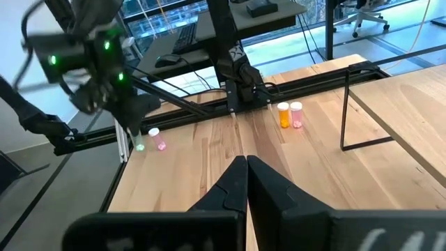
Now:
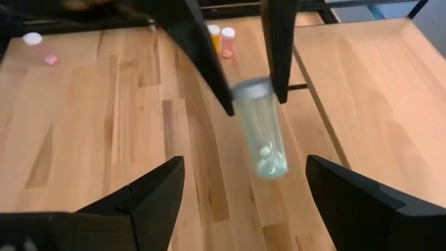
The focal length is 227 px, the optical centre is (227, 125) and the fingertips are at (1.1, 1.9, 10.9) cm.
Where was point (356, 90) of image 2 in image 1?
[435, 120]
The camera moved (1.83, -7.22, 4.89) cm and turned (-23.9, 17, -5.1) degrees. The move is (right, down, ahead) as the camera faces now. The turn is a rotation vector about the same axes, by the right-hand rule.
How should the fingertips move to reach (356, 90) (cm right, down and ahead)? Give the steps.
Match in image 1: (435, 120)
Lens distortion: small
With the camera's turn undone = (435, 120) rotated by (23.9, -17, 5.1) degrees = (349, 44)
Disparity in y = 44 − 90 = -46 px
Pixels from centre = 44 − 125 = -81 px
Depth = (focal length × move down − pixels from centre × move ahead) / disparity = (227 × (-7.22) − (-81) × 4.89) / (-46) = (-1638.94 − (-396.09)) / (-46) = -1242.85 / (-46) = 27.0 cm
Right of the camera ≈ 15.5 cm
Down from the camera ≈ -4.1 cm
Offset = (right, down, depth) − fingertips = (15.5, -4.1, 27.0) − (1.1, 1.9, 10.9) = (14.4, -6.0, 16.1) cm
Would closing now pinch that exact spot? no
